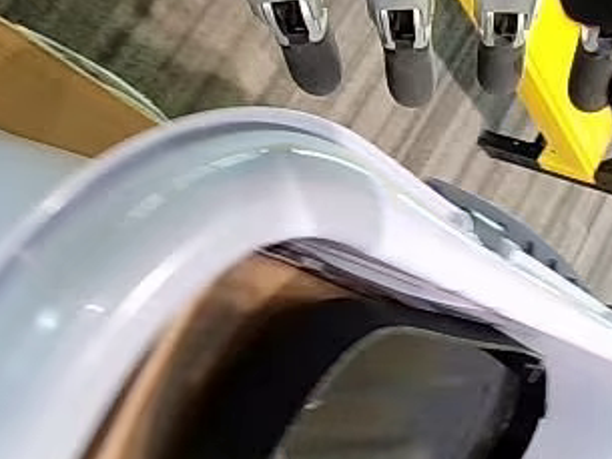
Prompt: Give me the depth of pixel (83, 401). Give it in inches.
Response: about 4.6 in

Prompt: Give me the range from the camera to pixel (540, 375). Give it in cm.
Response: about 36.6 cm

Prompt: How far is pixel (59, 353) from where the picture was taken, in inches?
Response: about 4.5 in

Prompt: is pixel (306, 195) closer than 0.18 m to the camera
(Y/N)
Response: Y

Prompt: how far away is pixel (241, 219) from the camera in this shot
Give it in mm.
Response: about 133 mm

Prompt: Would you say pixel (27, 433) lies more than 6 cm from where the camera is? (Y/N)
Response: Y

